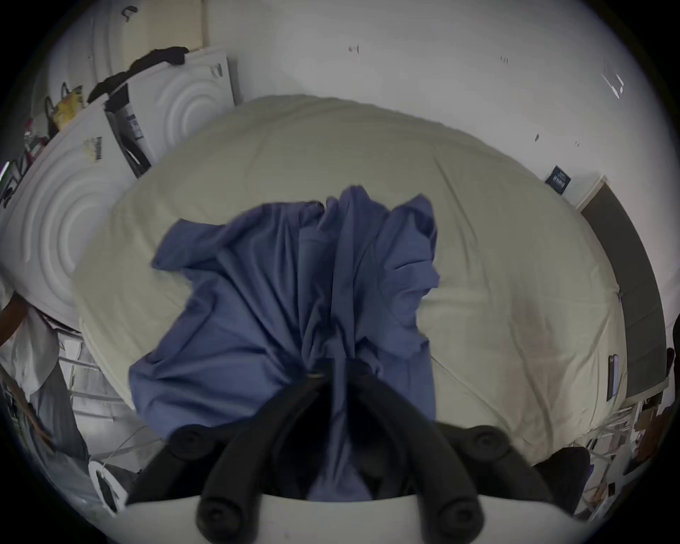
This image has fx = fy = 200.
distance camera the spot at pixel (408,186)
(Unit: millimeters)
approx. 358 mm
I need the actual distance from the spot at pixel (408,186) to the spot at pixel (353,263), not the on-screen one. (Unit: millimeters)
approx. 234 mm
In terms of distance to the camera, which is greater: the spot at pixel (339,97) or the spot at pixel (353,263)?
the spot at pixel (339,97)
